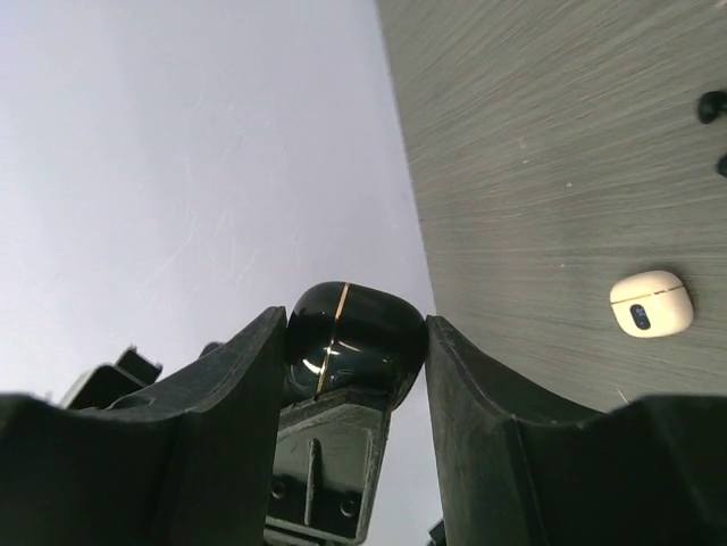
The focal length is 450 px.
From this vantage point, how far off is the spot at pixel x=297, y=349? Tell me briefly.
Roughly 13.9 centimetres from the viewpoint.
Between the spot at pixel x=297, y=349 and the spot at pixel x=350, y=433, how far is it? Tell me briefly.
Around 3.6 centimetres.
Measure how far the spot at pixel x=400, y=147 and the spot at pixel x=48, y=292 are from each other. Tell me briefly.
Roughly 53.6 centimetres in a straight line.
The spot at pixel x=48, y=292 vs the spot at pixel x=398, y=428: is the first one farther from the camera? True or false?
False.
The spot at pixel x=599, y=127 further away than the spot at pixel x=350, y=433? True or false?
True.
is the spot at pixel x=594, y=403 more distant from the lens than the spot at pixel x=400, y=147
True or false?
False.
